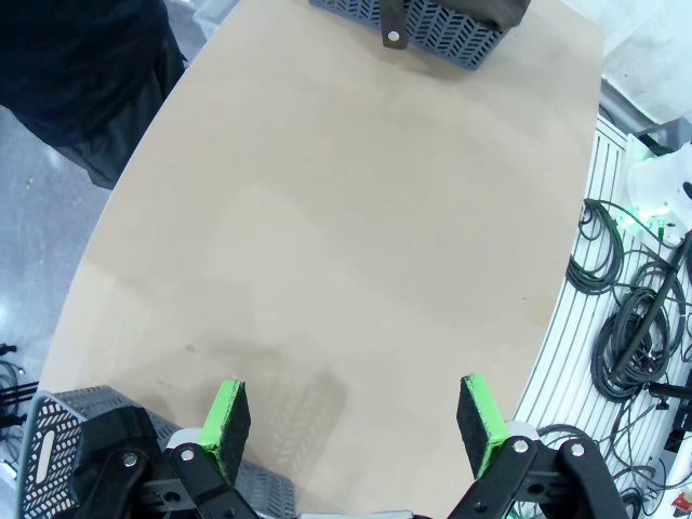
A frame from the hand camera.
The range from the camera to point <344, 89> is 0.488 meters.
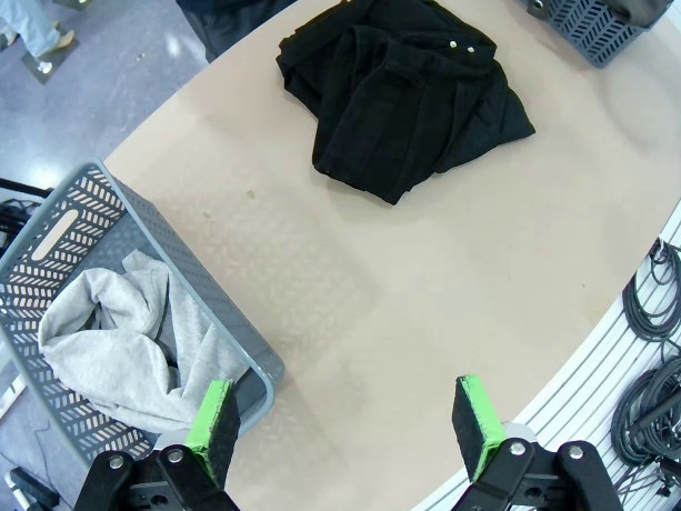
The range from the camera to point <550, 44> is 0.481 meters.
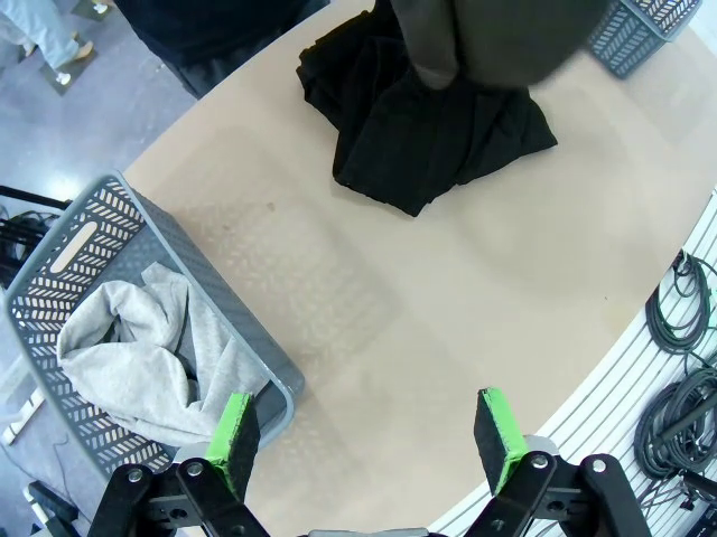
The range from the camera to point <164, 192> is 0.472 meters.
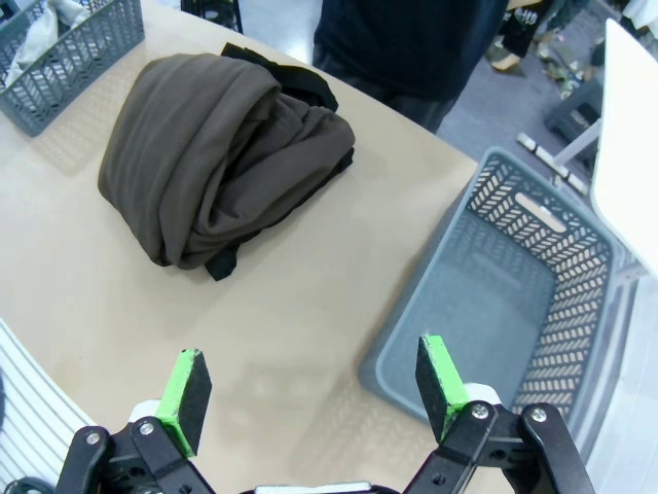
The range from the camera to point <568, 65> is 2.101 meters.
